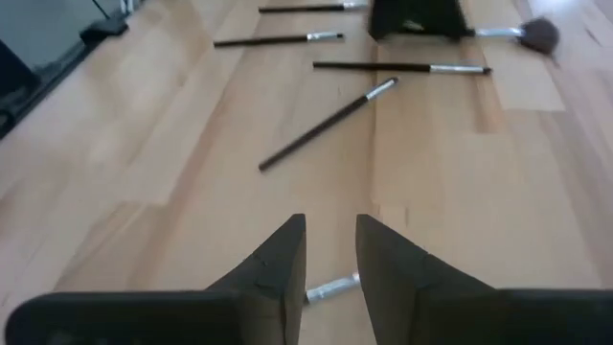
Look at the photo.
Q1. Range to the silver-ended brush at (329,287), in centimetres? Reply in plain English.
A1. The distance between the lens and the silver-ended brush at (329,287) is 16.6 cm.

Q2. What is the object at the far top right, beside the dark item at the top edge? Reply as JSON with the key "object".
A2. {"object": "makeup brush"}

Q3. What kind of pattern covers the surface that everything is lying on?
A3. Wood grain in joined planks

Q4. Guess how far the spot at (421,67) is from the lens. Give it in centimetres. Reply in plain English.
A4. Seen from the camera, the spot at (421,67) lies at a depth of 27.0 cm.

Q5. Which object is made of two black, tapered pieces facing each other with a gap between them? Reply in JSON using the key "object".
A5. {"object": "gripper"}

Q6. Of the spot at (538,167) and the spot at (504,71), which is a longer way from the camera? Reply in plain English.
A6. Seen from the camera, of the spot at (538,167) and the spot at (504,71) the further one is the spot at (504,71).

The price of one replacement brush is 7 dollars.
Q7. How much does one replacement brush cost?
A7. One replacement brush costs 7 dollars.

